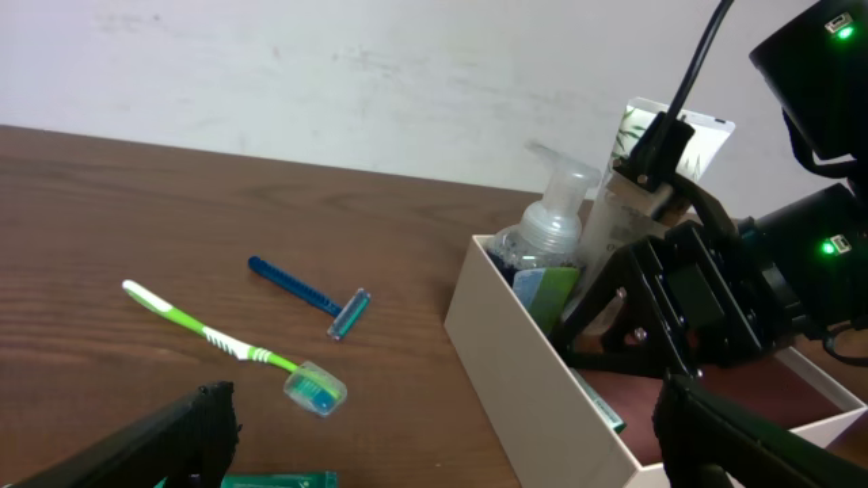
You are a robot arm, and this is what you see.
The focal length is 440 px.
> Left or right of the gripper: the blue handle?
left
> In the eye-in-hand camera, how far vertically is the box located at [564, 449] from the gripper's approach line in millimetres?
down 121 mm
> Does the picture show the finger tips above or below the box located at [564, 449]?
above
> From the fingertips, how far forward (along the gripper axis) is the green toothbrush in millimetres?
146 mm
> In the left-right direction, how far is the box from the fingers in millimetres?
right 66 mm
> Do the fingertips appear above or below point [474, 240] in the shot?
below
